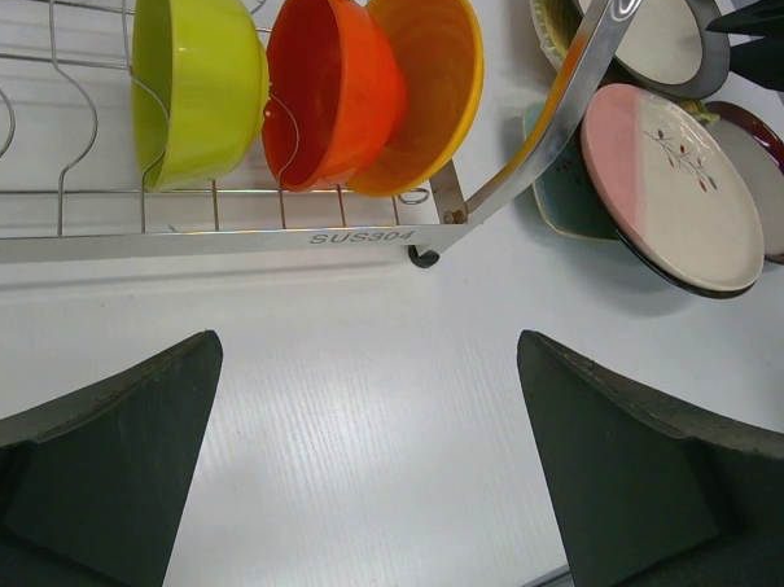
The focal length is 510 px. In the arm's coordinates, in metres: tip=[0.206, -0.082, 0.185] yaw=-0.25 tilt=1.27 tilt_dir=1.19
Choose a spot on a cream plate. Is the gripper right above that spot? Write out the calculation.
Cream plate: at (670, 188)
Spot straight below the gripper: (263, 409)
Offset right in the image ≈ 0.328 m
Offset up in the image ≈ 0.192 m
Image right, in the arm's axes = (cos(yaw), sin(yaw)) = (cos(-0.25), sin(-0.25)) = (0.969, -0.247)
Image up, in the arm's axes = (-sin(yaw), cos(yaw)) = (0.247, 0.969)
Move = offset right × image right + offset up × image up = 0.328 × (0.969, -0.247) + 0.192 × (0.247, 0.969) = (0.365, 0.105) m
Goal = tip + move = (0.206, -0.082) + (0.365, 0.105) = (0.571, 0.023) m
Distance to move = √(0.365² + 0.105²) = 0.380 m
Lined up (within 0.02 m)? 0.380 ≥ 0.02, so no
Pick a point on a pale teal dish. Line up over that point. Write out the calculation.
Pale teal dish: at (572, 210)
Spot straight below the gripper: (263, 409)
Offset right in the image ≈ 0.250 m
Offset up in the image ≈ 0.174 m
Image right, in the arm's axes = (cos(yaw), sin(yaw)) = (cos(-0.25), sin(-0.25)) = (0.969, -0.247)
Image up, in the arm's axes = (-sin(yaw), cos(yaw)) = (0.247, 0.969)
Move = offset right × image right + offset up × image up = 0.250 × (0.969, -0.247) + 0.174 × (0.247, 0.969) = (0.285, 0.107) m
Goal = tip + move = (0.206, -0.082) + (0.285, 0.107) = (0.491, 0.025) m
Distance to move = √(0.285² + 0.107²) = 0.304 m
Lined up to begin with (within 0.02 m)? 0.304 ≥ 0.02, so no
